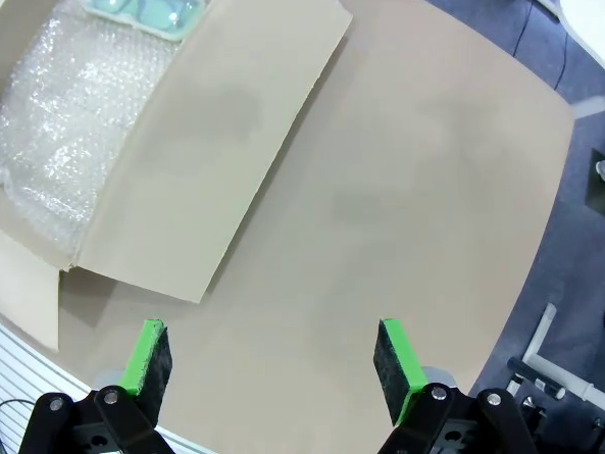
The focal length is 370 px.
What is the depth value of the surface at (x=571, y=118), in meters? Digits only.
0.400
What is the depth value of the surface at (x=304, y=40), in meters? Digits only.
0.326
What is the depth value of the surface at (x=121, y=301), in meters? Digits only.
0.362
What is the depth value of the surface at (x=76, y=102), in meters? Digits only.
0.346
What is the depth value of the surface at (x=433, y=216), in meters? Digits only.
0.384
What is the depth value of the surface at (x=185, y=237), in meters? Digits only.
0.318
